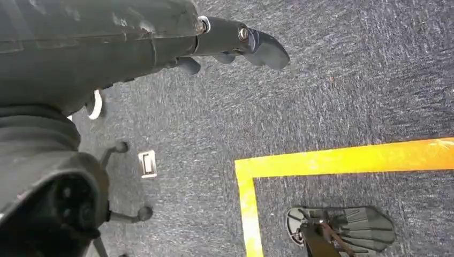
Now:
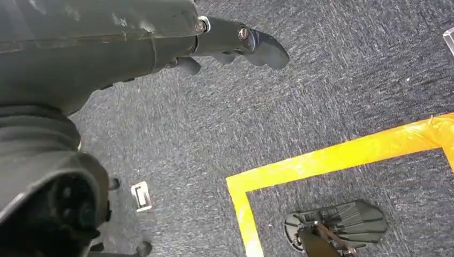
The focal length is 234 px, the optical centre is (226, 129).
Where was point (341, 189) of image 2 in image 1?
[353, 192]
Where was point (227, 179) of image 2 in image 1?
[235, 161]
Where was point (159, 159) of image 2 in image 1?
[169, 130]
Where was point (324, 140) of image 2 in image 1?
[345, 139]
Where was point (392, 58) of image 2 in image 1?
[441, 63]
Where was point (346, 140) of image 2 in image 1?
[369, 143]
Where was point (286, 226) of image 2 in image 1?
[289, 218]
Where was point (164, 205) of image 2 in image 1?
[169, 176]
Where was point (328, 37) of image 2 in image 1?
[372, 29]
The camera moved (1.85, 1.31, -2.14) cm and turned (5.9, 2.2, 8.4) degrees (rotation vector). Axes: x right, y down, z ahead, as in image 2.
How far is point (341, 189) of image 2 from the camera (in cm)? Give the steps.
Match in image 1: (353, 192)
Lens distortion: small
With the camera's turn undone = (353, 192) rotated by (-5.9, -2.2, -8.4) degrees = (355, 198)
Shift in x = 355 − 341 = 14 px
Pixels from centre = 355 − 226 = 129 px
Depth = (focal length × move right − pixels from centre × move ahead) / shift = (234 × 1.85 − 129 × (-2.14)) / 14 = (432.9 − (-276.06)) / 14 = 708.96 / 14 = 50.6 cm
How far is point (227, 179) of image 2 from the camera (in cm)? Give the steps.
Match in image 1: (235, 161)
Lens distortion: small
With the camera's turn undone = (235, 161) rotated by (-5.9, -2.2, -8.4) degrees = (233, 185)
Shift in x = 233 − 227 = 6 px, too small to triangulate
Depth by eye ≈ 67.5 cm
